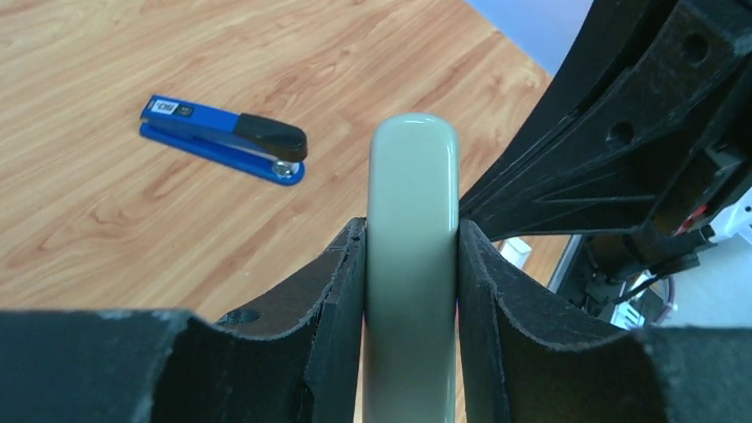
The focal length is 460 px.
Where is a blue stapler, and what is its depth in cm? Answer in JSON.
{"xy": [249, 142], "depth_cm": 40.9}
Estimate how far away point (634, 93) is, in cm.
13.6
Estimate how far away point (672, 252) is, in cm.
45.7
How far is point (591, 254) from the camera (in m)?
0.555
